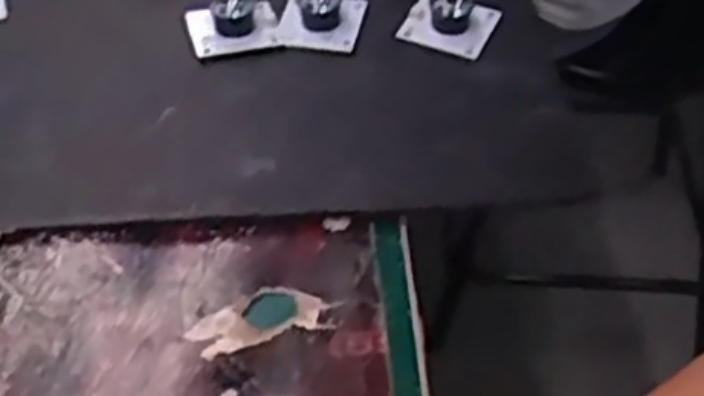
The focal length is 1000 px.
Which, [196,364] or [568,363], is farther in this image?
[568,363]

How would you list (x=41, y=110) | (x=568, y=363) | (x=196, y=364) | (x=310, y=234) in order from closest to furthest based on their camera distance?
(x=196, y=364)
(x=310, y=234)
(x=41, y=110)
(x=568, y=363)

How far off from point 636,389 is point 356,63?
92.4 cm

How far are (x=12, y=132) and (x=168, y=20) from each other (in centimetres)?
10.7

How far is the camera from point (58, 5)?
536mm

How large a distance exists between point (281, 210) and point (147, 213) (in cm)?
5.7

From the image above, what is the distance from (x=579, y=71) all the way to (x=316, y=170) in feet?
2.007

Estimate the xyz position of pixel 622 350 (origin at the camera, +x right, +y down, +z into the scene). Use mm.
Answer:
(341, 193, 1269)

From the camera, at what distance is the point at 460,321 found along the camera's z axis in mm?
1243

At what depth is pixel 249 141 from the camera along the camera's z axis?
46.0 cm

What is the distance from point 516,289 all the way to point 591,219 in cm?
13.1

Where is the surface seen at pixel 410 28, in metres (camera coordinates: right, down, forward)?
(0.031, -0.089, 0.524)

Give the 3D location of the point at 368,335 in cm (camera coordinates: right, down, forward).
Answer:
(0.7, 5.3, 39.4)

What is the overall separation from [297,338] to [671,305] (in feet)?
3.072

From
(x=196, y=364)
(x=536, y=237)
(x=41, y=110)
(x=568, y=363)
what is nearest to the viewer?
(x=196, y=364)

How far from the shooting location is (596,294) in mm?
1220

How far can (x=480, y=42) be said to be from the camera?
521 mm

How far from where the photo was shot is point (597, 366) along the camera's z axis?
1.283 metres

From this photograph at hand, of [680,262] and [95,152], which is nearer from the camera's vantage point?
[95,152]

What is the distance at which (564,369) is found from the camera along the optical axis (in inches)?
50.52

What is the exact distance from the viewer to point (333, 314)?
1.319ft

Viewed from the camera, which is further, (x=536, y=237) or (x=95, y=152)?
(x=536, y=237)

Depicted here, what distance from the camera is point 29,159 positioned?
1.486 feet
